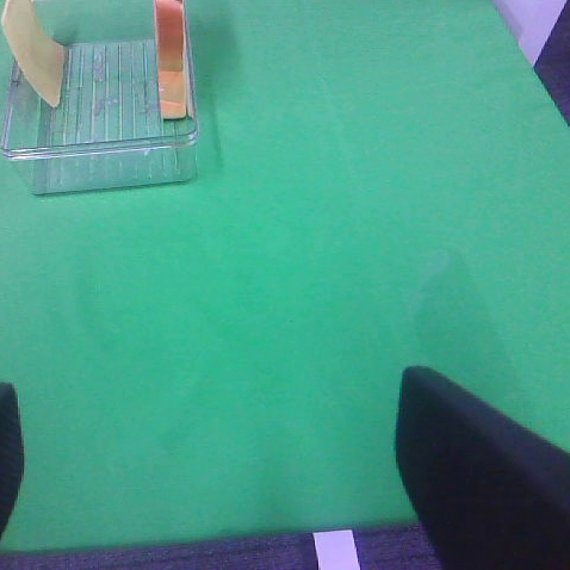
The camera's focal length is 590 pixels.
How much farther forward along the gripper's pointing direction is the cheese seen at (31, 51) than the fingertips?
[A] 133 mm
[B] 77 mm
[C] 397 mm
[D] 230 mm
C
